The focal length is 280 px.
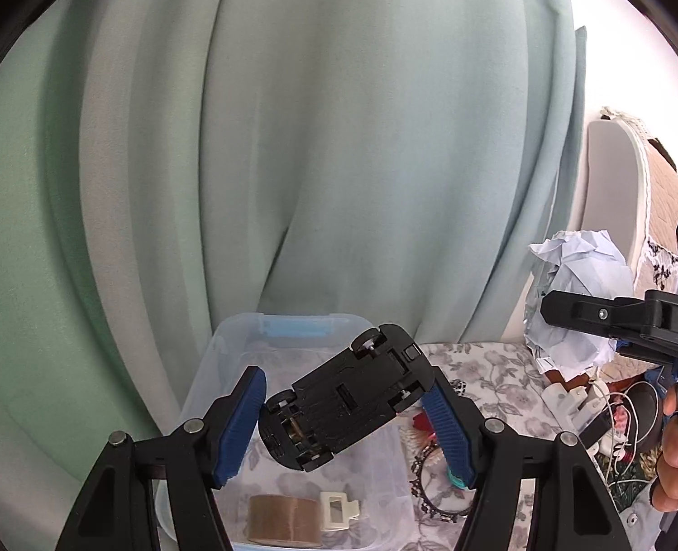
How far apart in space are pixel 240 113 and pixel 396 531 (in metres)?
0.45

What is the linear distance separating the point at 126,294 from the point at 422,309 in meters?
0.46

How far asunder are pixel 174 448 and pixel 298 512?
25.3cm

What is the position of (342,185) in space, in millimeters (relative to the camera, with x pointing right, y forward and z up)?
(5, 343, 115)

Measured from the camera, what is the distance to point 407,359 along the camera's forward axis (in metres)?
0.10

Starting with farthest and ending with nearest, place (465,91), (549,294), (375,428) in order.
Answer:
(465,91) > (549,294) > (375,428)

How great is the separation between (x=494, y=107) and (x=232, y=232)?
1.342 ft

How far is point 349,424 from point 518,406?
0.49 m

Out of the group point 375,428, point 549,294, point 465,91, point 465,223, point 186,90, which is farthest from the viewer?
point 465,223

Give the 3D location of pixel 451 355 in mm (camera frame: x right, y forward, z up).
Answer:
(239, 535, -165)

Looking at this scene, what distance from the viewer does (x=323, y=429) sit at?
0.309 ft

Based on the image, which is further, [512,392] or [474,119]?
[512,392]

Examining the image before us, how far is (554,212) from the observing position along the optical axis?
386 mm

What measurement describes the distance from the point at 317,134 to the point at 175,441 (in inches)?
13.22

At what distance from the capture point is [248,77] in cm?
26.6

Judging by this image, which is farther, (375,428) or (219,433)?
(375,428)

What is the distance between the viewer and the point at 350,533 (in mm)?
234

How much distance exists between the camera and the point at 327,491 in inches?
11.36

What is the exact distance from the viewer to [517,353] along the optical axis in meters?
0.54

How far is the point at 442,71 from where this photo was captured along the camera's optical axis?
280 mm

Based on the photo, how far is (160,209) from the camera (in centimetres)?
24.0

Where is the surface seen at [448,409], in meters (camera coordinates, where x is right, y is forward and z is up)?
(0.038, 0.082, -0.045)
